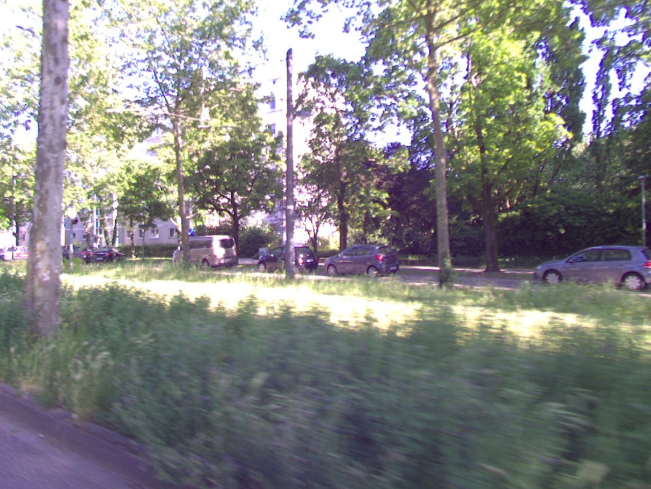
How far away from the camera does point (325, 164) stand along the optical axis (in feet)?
100

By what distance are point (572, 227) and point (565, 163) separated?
4.68m

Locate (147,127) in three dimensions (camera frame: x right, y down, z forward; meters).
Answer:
(-8.64, -5.53, 25.47)

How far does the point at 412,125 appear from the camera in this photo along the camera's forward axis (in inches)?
1123

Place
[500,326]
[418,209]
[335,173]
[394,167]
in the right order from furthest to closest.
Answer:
[418,209]
[394,167]
[335,173]
[500,326]

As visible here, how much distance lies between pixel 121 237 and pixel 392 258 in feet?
199

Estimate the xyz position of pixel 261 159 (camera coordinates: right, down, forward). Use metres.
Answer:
(-4.14, -5.32, 34.45)

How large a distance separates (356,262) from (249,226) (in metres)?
37.5

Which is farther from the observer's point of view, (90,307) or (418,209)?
(418,209)

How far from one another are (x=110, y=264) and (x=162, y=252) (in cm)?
1420

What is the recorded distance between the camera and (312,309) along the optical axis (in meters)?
11.1

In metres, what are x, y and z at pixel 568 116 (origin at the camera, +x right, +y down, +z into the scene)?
(13.82, -7.06, 31.02)

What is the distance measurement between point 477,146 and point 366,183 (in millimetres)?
9175

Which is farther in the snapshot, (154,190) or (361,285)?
(154,190)

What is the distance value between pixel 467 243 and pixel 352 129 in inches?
394

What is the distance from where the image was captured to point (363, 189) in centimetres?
3242

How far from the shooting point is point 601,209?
94.3 ft

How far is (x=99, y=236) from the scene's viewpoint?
77.5 m

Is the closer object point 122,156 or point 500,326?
point 500,326

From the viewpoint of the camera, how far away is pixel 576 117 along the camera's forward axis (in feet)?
100

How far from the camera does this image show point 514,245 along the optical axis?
32.1 meters

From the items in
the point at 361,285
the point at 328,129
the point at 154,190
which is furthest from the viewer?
the point at 154,190

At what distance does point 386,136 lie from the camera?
32679mm
